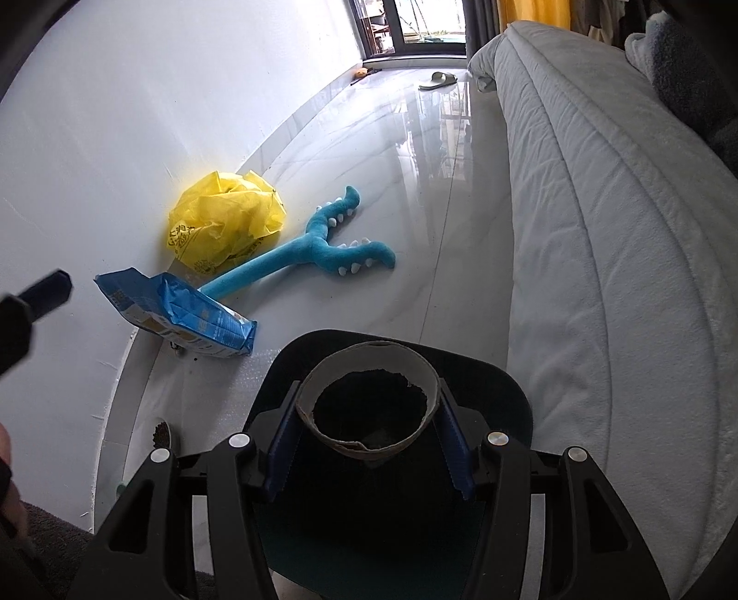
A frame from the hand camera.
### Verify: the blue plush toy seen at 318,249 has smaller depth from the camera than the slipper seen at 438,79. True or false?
true

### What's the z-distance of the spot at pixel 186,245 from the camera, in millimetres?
Looks like 608 mm.

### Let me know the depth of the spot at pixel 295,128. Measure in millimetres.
Around 1035 mm.

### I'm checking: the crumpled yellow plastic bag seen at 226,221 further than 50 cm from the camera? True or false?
true

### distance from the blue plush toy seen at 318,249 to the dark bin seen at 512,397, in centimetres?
My estimate is 52.2 cm.

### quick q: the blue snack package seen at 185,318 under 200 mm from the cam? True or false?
false

